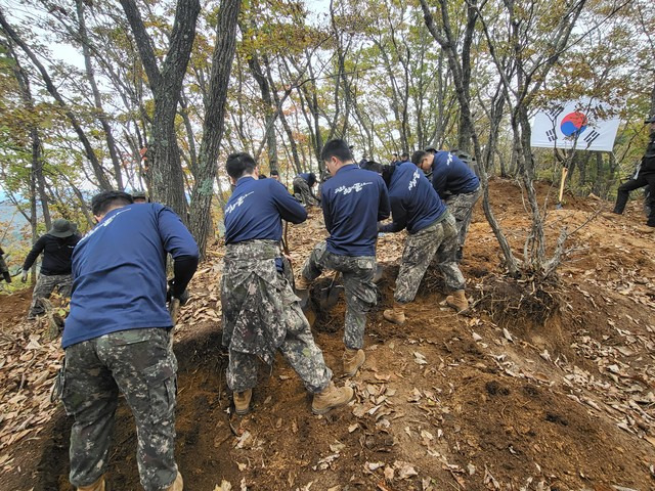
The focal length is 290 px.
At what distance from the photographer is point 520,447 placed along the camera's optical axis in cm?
239

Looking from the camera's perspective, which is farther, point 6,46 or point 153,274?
point 6,46

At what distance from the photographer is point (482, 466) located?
2289 millimetres

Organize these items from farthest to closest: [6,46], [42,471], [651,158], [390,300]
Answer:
[6,46]
[651,158]
[390,300]
[42,471]

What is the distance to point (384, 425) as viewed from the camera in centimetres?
270

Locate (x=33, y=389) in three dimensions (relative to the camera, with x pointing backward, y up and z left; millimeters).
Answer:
(-3461, -1701, 3480)

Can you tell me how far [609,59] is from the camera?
6559 millimetres

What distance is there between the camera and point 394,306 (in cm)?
453

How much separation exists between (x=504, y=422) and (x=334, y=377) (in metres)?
1.69

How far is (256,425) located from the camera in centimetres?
300

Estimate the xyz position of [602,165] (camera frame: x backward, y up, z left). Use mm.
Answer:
(-15461, 4244, -14518)

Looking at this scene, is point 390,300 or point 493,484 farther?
point 390,300

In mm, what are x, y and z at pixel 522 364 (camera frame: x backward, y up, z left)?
(-3459, -1409, -2304)

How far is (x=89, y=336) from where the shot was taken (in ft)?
6.57

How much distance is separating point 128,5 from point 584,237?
9743 mm

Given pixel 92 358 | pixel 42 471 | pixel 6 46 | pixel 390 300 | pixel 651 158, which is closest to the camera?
pixel 92 358

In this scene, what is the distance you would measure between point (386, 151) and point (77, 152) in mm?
19524

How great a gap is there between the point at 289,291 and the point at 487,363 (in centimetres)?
243

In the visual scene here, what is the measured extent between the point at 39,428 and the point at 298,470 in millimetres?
2604

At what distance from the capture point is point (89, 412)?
219 cm

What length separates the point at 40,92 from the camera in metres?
9.14

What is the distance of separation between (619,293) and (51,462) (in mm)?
7671

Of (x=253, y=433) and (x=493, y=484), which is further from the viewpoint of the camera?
(x=253, y=433)
